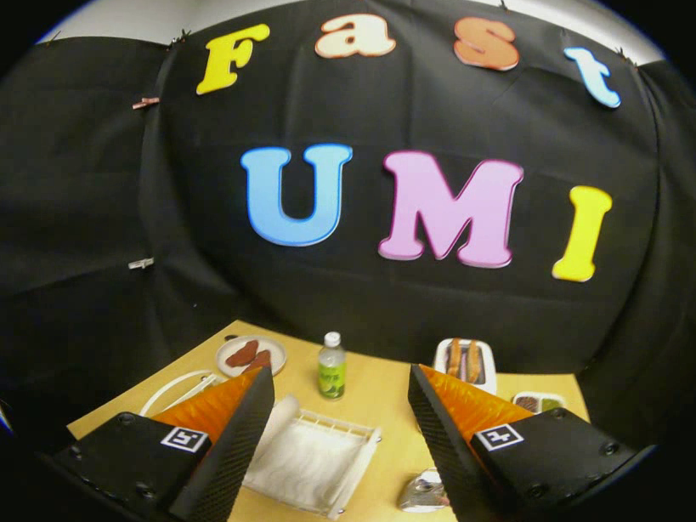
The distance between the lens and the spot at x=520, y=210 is 23 inches.
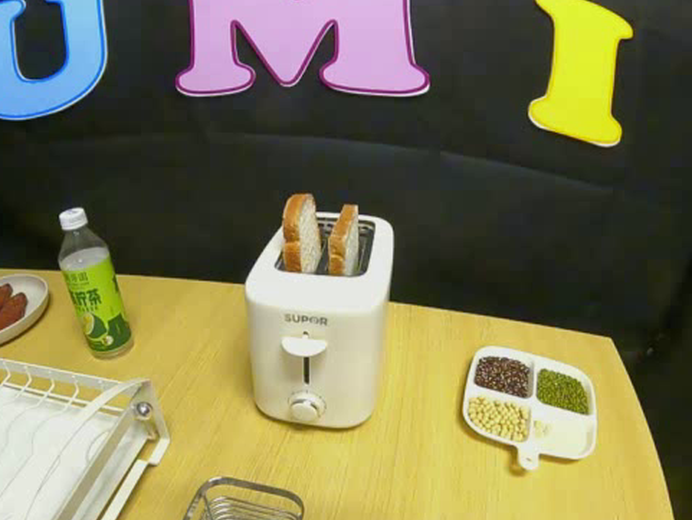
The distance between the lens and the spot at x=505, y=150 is 25 inches.
